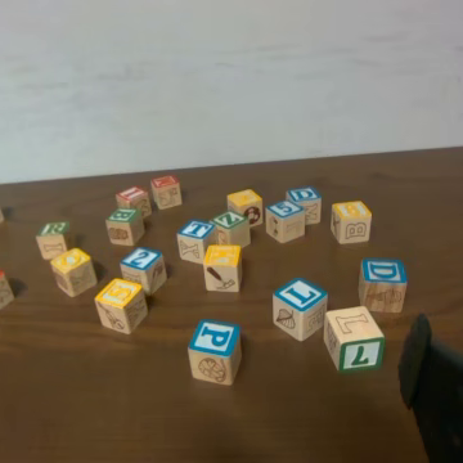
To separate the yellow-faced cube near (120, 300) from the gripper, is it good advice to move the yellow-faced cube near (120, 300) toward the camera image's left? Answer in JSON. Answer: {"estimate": "yes"}
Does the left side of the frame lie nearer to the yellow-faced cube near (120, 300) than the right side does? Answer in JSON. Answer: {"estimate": "yes"}
